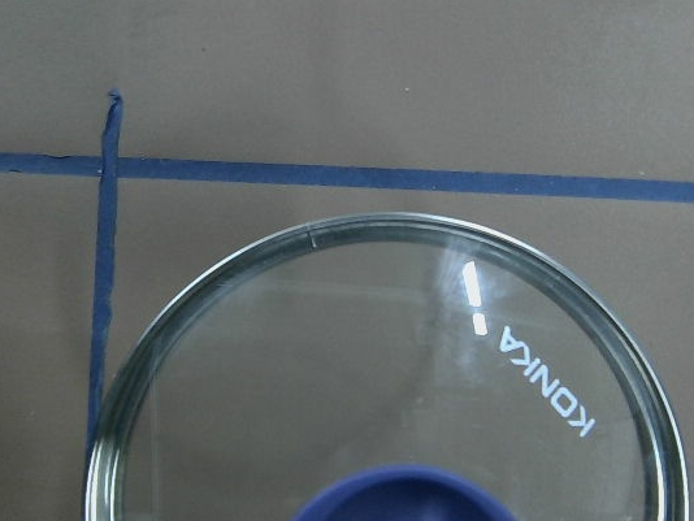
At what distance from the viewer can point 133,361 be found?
0.210 metres

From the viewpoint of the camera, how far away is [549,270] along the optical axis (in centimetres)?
21.6

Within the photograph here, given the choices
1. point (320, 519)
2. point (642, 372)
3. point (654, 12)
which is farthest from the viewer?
point (654, 12)

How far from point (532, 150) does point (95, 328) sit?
0.755ft

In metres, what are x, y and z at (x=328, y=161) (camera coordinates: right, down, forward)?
(-0.009, -0.048, 0.295)

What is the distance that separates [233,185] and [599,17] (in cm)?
19.4

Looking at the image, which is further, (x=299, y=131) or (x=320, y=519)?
(x=299, y=131)

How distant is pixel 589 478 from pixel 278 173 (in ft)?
0.617

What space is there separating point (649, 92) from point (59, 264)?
29.9 cm

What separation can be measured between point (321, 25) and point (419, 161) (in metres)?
0.082

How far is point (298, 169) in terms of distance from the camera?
0.295 m

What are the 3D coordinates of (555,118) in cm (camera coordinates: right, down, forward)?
(10.0, -6.8, 29.2)

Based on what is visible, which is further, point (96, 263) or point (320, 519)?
point (96, 263)

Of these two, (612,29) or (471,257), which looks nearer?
(471,257)

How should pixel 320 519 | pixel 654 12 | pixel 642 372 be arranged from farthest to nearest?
pixel 654 12
pixel 642 372
pixel 320 519

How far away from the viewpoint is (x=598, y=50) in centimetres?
29.1

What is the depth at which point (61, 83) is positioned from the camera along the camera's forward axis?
300 mm

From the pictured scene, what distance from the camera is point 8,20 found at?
0.988 feet

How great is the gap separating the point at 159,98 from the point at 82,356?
0.133 metres

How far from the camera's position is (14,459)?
0.299 metres

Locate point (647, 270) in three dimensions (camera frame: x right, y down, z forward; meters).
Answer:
(0.144, 0.005, 0.290)

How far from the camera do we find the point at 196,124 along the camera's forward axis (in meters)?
0.297

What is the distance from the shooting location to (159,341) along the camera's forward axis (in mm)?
212
